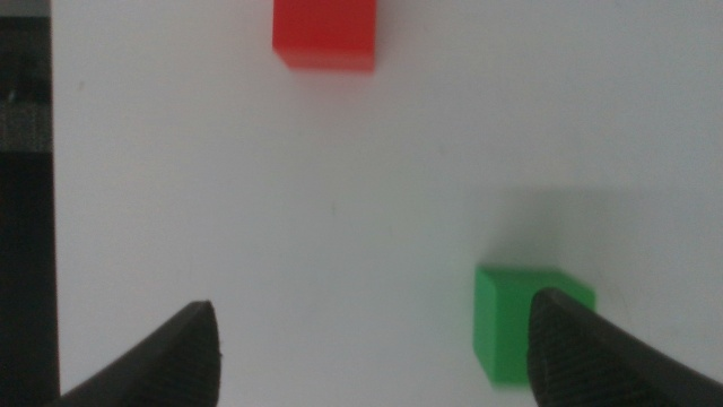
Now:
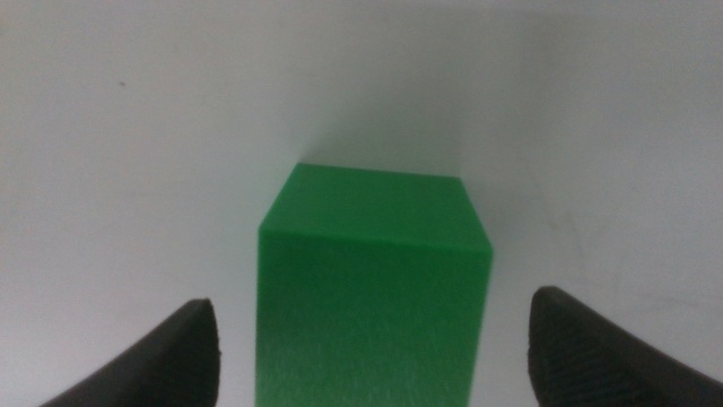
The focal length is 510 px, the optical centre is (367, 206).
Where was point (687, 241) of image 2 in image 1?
[694, 292]
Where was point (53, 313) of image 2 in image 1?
[351, 351]
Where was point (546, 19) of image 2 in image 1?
[605, 187]
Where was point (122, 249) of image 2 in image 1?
[395, 310]
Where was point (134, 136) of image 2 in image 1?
[407, 249]
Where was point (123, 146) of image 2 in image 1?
[401, 255]
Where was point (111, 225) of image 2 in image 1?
[390, 297]
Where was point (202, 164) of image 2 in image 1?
[440, 262]
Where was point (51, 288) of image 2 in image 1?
[352, 335]
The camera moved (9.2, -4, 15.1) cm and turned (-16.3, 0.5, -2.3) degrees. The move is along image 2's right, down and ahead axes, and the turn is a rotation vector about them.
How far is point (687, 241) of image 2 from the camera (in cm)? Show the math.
Match in image 1: (694, 292)
Lens distortion: small
With the camera's turn undone = (694, 292) rotated by (16.3, -0.5, 2.3) degrees = (684, 159)
Shift in y = 159 - 241 = -82 px
Pixels from centre = 159 - 206 = -47 px
Depth = (focal length * move down - pixels from centre * move ahead) / shift = (510 * (-4) - (-47) * 15.1) / (-82) = (-2040 - (-709.7)) / (-82) = -1330.3 / (-82) = 16.2 cm
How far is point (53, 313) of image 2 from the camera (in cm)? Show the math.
Match in image 1: (351, 351)
Lens distortion: small
With the camera's turn undone = (351, 351) rotated by (16.3, -0.5, 2.3) degrees = (344, 201)
Shift in x = 344 - 53 = 291 px
Pixels from centre = 344 - 367 = -23 px
Depth = (focal length * move right - pixels from centre * move ahead) / shift = (510 * 9.2 - (-23) * 15.1) / 291 = (4692 - (-347.3)) / 291 = 5039.3 / 291 = 17.3 cm
